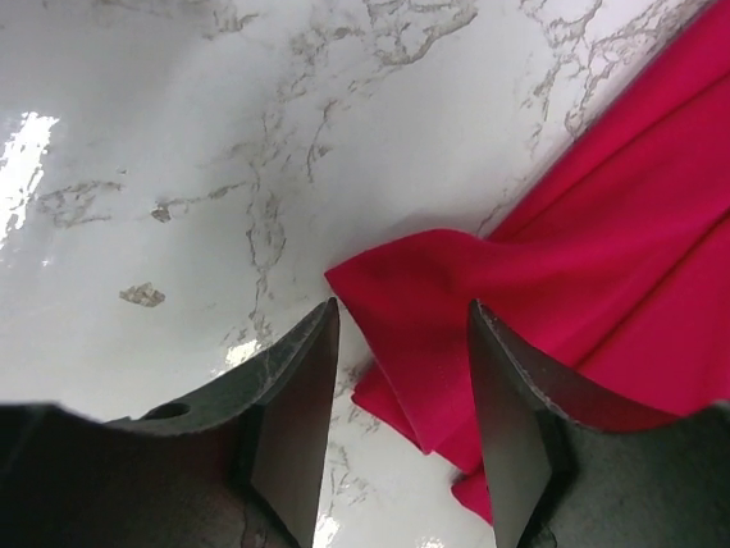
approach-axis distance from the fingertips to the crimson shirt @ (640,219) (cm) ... 4
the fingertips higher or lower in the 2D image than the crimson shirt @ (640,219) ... lower
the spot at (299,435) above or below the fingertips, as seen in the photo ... below
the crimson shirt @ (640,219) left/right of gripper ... right
